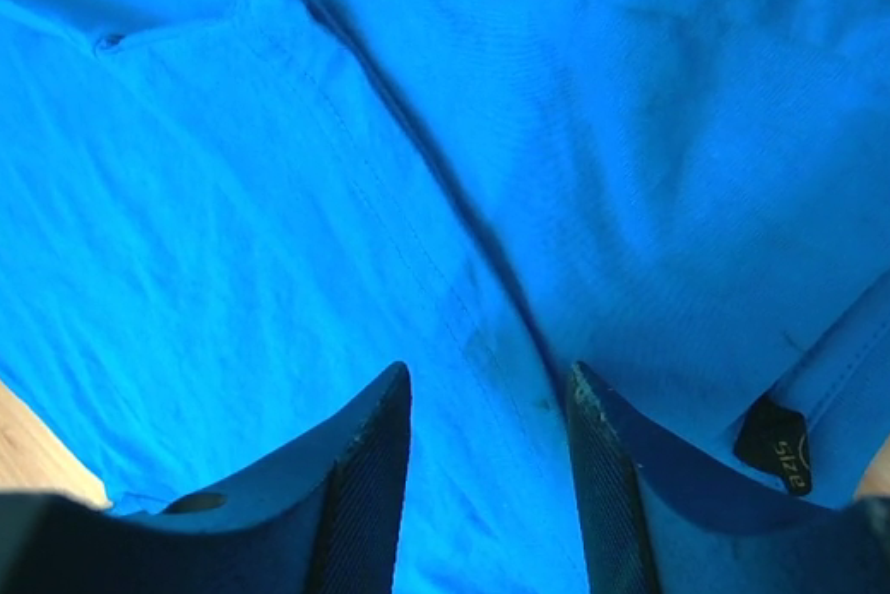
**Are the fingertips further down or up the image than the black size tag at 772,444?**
In the image, the fingertips appear further up.

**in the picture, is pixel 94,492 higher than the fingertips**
No.

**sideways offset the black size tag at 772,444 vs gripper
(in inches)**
2.3 in right, approximately.

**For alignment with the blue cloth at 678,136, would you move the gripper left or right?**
I'd say right.

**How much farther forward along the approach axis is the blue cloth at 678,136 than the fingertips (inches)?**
Around 0.8 in to go.

